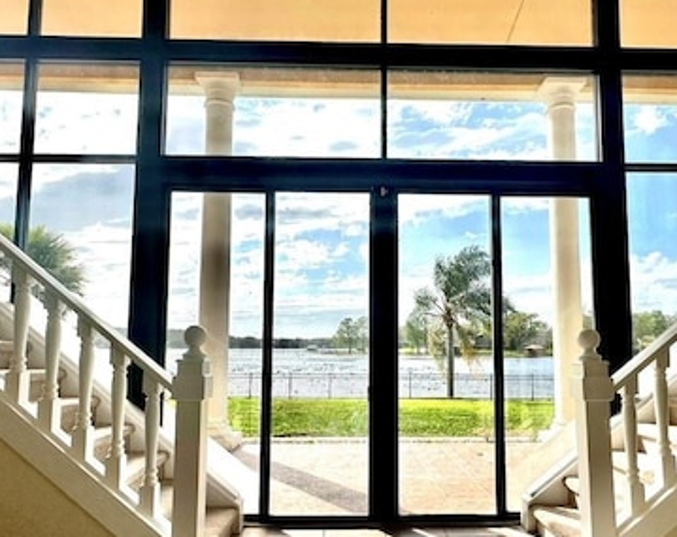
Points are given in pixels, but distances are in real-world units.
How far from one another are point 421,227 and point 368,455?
63.0 inches

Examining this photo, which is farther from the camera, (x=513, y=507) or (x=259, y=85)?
(x=259, y=85)

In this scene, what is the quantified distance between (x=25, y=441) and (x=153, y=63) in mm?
2678

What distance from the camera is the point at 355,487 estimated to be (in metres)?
3.56

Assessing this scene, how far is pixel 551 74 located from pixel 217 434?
3.48 metres

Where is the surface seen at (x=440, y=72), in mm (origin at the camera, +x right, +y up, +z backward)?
(765, 1411, -4022)

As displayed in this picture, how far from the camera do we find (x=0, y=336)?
355 centimetres

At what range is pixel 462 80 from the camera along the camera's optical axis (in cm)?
402

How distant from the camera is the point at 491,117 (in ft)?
12.8

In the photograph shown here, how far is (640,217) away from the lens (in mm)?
3680

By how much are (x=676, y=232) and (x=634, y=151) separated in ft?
2.13

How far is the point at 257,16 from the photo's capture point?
13.7 feet

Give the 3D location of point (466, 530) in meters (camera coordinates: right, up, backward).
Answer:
(0.83, -1.68, -3.31)

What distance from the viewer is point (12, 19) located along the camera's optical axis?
13.8 feet

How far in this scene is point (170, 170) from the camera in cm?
393

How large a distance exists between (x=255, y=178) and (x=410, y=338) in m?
1.52

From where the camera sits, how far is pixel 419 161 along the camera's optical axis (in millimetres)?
3814

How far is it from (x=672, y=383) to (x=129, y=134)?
4.04 metres

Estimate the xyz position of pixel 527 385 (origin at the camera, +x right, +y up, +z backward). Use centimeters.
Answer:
(129, -80, -355)
